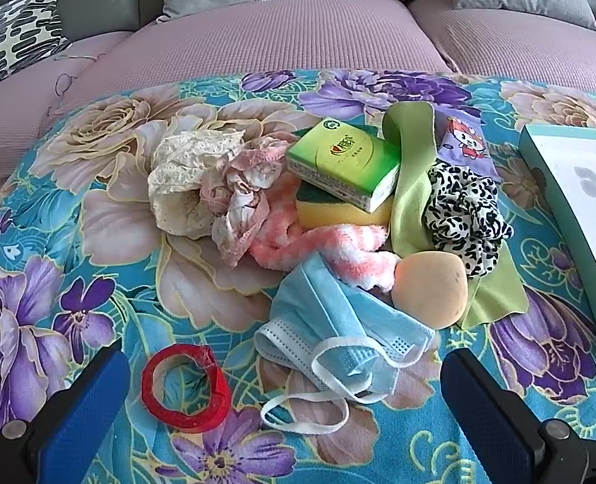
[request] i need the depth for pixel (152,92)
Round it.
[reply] 47 centimetres, roughly.
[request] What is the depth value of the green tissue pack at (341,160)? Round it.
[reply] Looks like 21 centimetres.
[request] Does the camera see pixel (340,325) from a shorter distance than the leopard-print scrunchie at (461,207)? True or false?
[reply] True.
